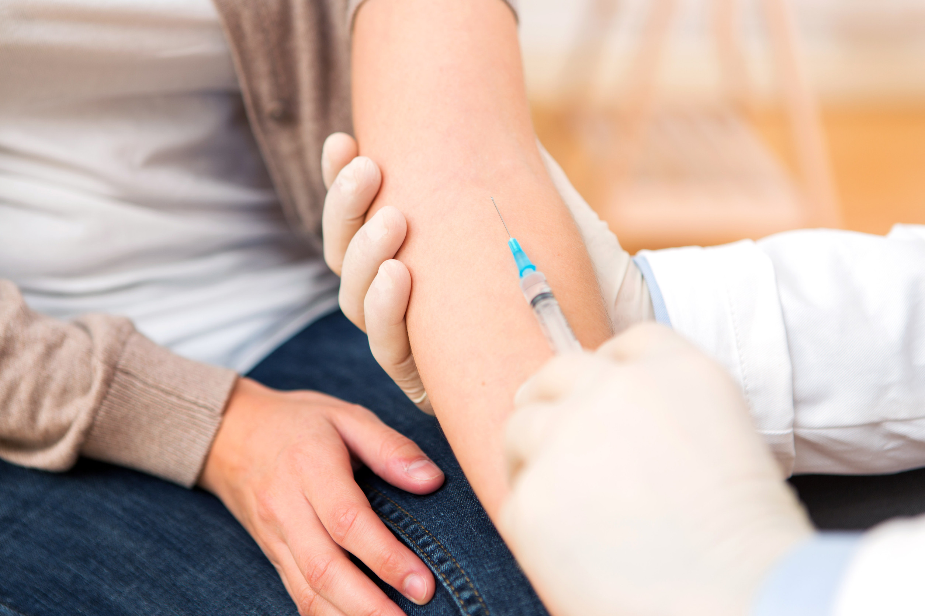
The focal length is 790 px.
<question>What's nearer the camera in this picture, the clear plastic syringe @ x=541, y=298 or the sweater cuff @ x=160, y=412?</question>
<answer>The clear plastic syringe sits closer.</answer>
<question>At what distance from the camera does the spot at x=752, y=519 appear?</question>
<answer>The depth is 24.5 centimetres.</answer>
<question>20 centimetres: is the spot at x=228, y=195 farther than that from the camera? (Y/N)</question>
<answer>Y</answer>
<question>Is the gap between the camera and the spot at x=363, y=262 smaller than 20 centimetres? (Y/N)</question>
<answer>N</answer>
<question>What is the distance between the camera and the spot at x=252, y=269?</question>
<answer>I'd estimate 51.5 centimetres.</answer>
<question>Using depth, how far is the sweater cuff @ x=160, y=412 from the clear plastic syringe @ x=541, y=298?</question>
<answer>22.4 centimetres or so.</answer>
